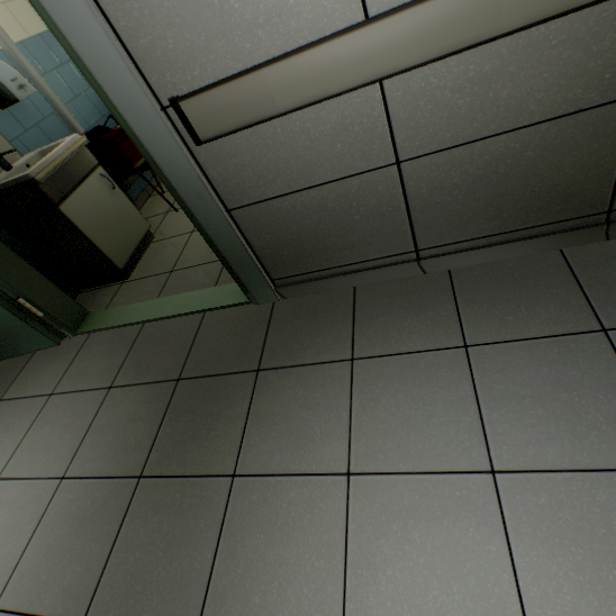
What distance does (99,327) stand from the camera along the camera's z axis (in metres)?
2.65

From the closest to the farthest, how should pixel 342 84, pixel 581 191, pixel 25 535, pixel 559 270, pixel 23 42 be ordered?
pixel 342 84 → pixel 581 191 → pixel 559 270 → pixel 25 535 → pixel 23 42

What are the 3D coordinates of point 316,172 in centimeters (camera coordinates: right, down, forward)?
(4, -58, 152)

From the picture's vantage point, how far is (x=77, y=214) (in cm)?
264

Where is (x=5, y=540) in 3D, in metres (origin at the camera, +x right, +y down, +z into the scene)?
(-1.42, 1.09, 1.79)

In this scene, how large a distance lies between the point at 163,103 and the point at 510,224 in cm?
155

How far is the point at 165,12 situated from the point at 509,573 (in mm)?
2007

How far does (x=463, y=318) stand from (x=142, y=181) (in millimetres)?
3873

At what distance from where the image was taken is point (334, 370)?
1.69 m

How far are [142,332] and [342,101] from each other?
194 centimetres

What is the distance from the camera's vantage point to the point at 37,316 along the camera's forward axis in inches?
100

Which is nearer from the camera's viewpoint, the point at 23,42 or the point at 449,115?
the point at 449,115

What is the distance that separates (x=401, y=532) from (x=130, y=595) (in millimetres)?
1039

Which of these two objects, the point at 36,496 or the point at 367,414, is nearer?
the point at 367,414

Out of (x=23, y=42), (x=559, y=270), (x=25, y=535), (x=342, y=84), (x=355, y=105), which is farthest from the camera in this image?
(x=23, y=42)

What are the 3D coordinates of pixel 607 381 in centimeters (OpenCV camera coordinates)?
(105, 26, 123)

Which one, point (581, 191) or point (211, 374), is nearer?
point (581, 191)

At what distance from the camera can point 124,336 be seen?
8.25 ft

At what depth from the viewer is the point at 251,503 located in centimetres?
145

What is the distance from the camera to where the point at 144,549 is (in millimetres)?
1498

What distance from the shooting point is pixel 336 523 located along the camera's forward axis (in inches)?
50.7

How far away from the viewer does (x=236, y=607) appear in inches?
49.1

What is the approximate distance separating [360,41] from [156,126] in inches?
32.8
